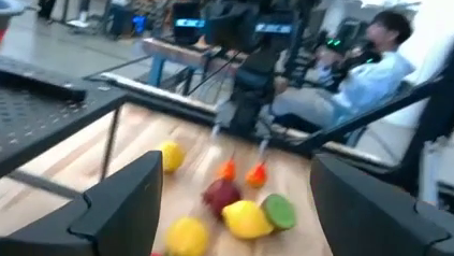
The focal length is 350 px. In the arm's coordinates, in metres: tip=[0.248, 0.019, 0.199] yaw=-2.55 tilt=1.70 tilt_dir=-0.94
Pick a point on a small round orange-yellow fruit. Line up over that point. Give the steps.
Small round orange-yellow fruit: pixel (172, 152)
Going straight down, the gripper lands: below the picture
Gap right in the picture ≈ -0.025 m
Gap up in the picture ≈ 0.400 m
Picture right, in the arm's axes = (cos(yaw), sin(yaw)) = (cos(-2.55), sin(-2.55)) = (-0.830, -0.558)
Picture up, in the arm's axes = (-sin(yaw), cos(yaw)) = (0.558, -0.830)
Move = gap right * picture right + gap up * picture up = -0.025 * (-0.830, -0.558) + 0.400 * (0.558, -0.830) = (0.244, -0.318) m
Goal = tip + move = (0.248, 0.019) + (0.244, -0.318) = (0.492, -0.299) m
Length of the move = sqrt(0.244^2 + (-0.318)^2) = 0.401 m
Lined up before moving (within 0.02 m)? 0.401 >= 0.02, so no
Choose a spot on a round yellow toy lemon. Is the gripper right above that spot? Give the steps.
Round yellow toy lemon: pixel (188, 232)
Going straight down, the gripper lands: below the picture
Gap right in the picture ≈ 0.015 m
Gap up in the picture ≈ 0.218 m
Picture right, in the arm's axes = (cos(yaw), sin(yaw)) = (cos(-2.55), sin(-2.55)) = (-0.830, -0.558)
Picture up, in the arm's axes = (-sin(yaw), cos(yaw)) = (0.558, -0.830)
Move = gap right * picture right + gap up * picture up = 0.015 * (-0.830, -0.558) + 0.218 * (0.558, -0.830) = (0.109, -0.189) m
Goal = tip + move = (0.248, 0.019) + (0.109, -0.189) = (0.357, -0.170) m
Length of the move = sqrt(0.109^2 + (-0.189)^2) = 0.218 m
Lined up (within 0.02 m)? 0.218 >= 0.02, so no
